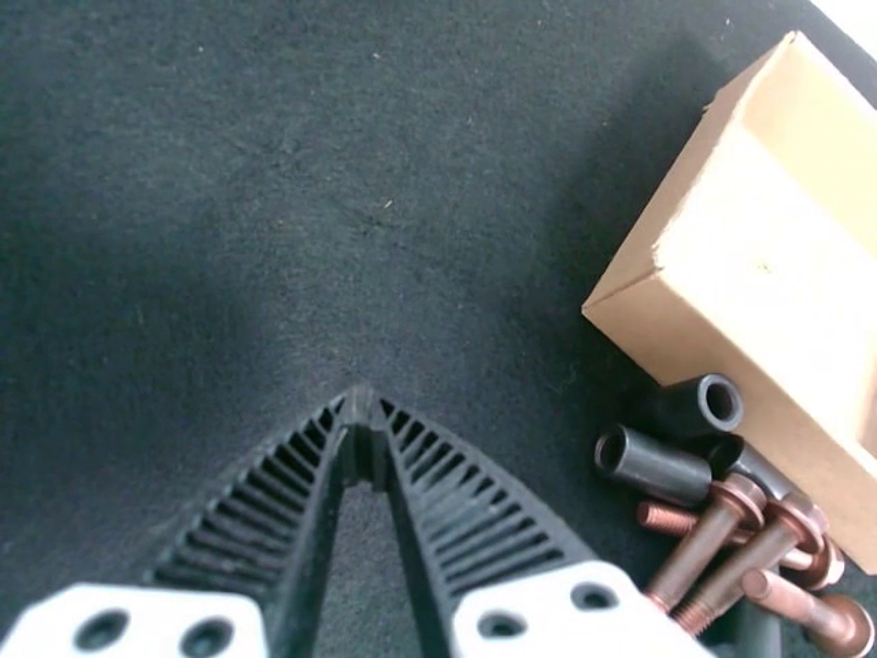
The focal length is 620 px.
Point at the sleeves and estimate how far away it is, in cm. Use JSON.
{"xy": [651, 464], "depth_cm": 18.2}
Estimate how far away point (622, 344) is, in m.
0.212
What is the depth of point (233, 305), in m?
0.173
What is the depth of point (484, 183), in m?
0.220
